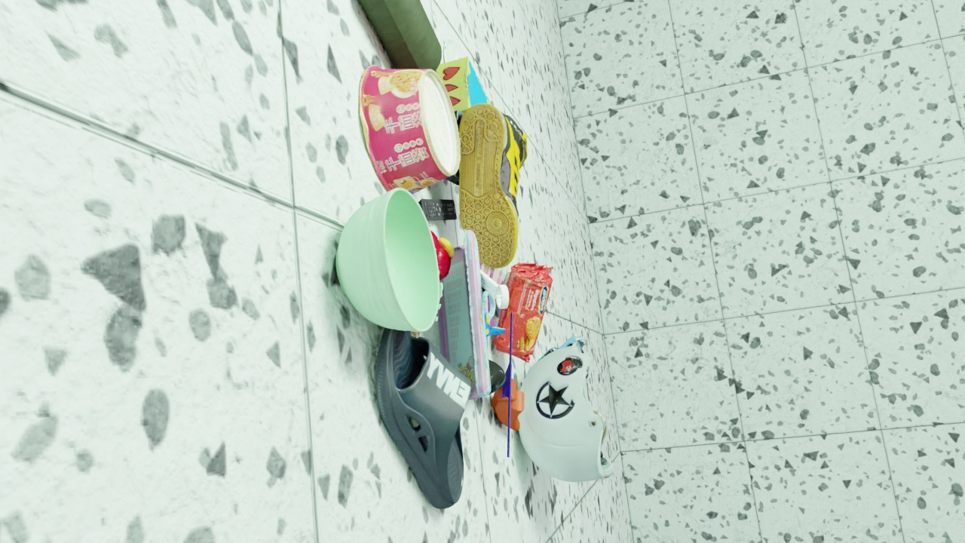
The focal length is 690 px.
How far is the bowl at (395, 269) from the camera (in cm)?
72.5
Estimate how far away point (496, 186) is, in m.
1.007
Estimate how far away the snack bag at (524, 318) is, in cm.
122.6
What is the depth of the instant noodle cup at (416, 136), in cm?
89.8
